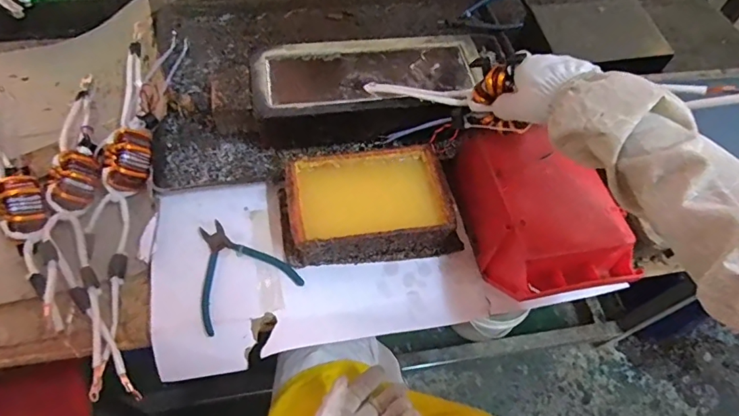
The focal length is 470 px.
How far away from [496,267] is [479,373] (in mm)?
857

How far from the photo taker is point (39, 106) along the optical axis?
2.434ft

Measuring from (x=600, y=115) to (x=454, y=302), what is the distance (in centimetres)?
28.4

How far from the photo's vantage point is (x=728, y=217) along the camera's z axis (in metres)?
0.31

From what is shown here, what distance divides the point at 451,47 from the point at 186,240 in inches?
18.97

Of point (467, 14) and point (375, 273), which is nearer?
point (375, 273)

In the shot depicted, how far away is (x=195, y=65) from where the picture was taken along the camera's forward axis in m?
0.78

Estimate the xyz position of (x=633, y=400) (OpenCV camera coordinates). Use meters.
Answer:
(0.748, 0.547, 1.336)

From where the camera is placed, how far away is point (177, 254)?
59.9 cm

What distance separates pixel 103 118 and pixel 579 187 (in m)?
0.70

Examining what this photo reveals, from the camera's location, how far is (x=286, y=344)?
54.1 cm

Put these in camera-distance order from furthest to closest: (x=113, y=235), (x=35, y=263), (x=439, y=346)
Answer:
(x=439, y=346) > (x=113, y=235) > (x=35, y=263)

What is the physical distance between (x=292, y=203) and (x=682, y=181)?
15.82 inches

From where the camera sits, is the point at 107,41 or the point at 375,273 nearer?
the point at 375,273

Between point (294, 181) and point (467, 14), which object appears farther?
point (467, 14)

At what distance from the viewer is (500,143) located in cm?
58.8

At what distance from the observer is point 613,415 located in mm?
1311

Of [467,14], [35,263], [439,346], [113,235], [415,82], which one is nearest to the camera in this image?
[35,263]

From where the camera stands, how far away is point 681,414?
4.330 feet

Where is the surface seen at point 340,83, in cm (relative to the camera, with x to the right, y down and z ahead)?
(-4.2, -17.9, 67.5)

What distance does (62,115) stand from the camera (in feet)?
2.42

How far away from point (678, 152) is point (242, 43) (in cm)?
68.7

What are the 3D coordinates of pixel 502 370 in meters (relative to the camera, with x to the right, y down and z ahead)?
(0.381, 0.467, 1.353)
